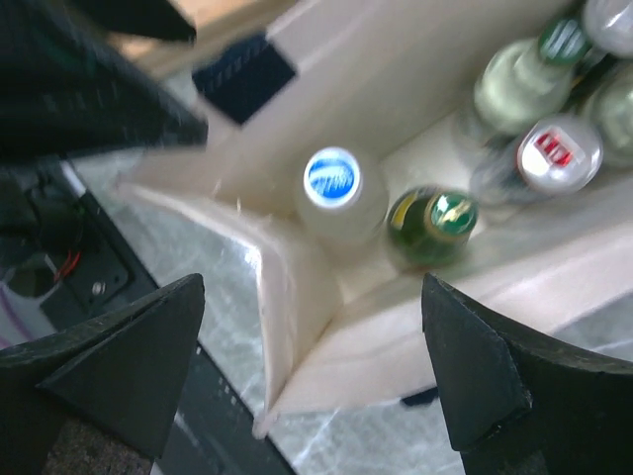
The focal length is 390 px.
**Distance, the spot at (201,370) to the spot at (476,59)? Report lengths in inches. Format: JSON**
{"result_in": 15.7}

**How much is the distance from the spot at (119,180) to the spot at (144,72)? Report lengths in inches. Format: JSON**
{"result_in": 1.9}

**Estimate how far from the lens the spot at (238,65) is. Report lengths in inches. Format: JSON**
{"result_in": 6.6}

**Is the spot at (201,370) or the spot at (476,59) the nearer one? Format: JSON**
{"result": "spot at (476,59)"}

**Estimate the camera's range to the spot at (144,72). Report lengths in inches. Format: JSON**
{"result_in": 5.4}

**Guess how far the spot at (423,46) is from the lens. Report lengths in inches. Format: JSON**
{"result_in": 9.5}

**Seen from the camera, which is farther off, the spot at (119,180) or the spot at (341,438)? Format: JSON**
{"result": "spot at (341,438)"}

